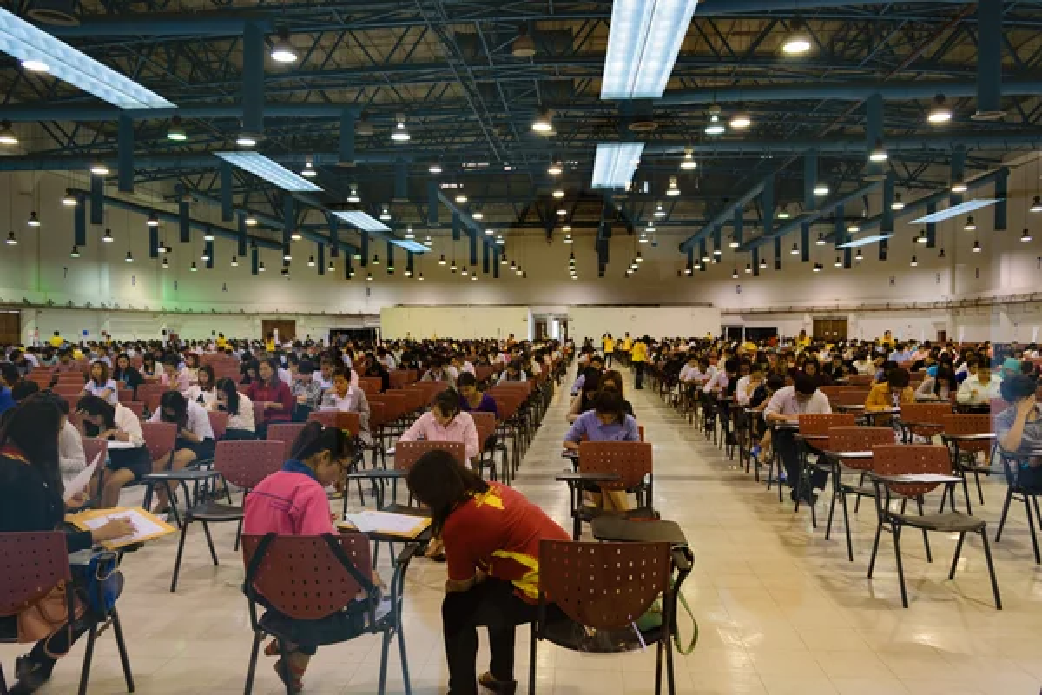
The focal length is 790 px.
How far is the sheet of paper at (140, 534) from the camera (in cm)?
360.0
